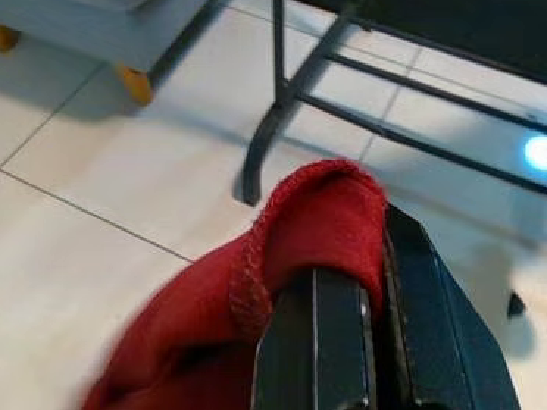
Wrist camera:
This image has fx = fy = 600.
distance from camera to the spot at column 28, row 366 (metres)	0.892
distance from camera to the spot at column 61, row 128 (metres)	1.127
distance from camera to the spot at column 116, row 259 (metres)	0.969
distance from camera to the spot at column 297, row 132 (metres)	1.090
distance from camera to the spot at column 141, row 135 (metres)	1.104
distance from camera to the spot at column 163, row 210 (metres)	1.014
